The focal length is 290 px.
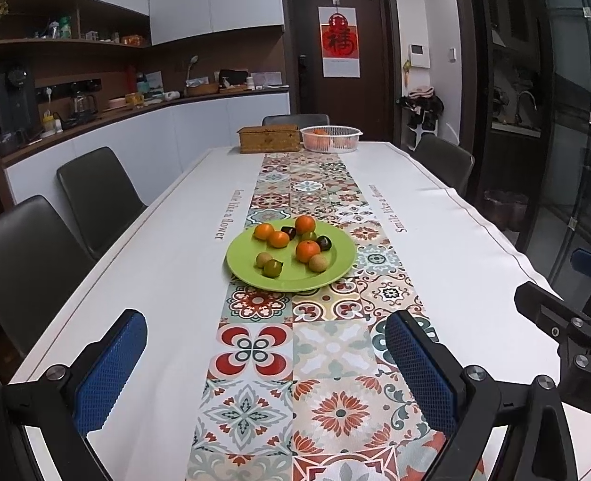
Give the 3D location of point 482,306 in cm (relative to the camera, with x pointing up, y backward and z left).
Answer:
(-10.3, -37.6, -29.5)

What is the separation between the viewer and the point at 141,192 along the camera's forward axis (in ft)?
4.806

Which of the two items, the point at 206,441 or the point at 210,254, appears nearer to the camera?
the point at 206,441

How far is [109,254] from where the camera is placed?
20.63 inches

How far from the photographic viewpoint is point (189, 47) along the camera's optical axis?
1.880 meters

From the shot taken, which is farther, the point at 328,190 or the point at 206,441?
the point at 328,190

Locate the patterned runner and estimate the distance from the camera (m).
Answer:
(331, 357), 0.327 m

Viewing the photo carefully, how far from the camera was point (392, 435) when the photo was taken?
0.231 metres

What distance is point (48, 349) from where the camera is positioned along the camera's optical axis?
294mm

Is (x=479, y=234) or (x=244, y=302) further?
(x=479, y=234)

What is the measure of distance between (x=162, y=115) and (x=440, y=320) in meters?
2.023

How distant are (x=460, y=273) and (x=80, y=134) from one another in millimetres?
1402

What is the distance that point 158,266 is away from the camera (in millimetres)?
491

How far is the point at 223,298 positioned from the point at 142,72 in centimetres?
247.4

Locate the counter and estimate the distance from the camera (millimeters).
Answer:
[156, 267], 488 millimeters

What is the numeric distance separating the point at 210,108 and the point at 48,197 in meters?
1.456

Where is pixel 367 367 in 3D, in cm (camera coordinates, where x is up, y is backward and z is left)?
(-14.8, -31.1, -8.7)

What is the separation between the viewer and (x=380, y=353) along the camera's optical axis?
326mm

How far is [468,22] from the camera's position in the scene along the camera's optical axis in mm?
1303
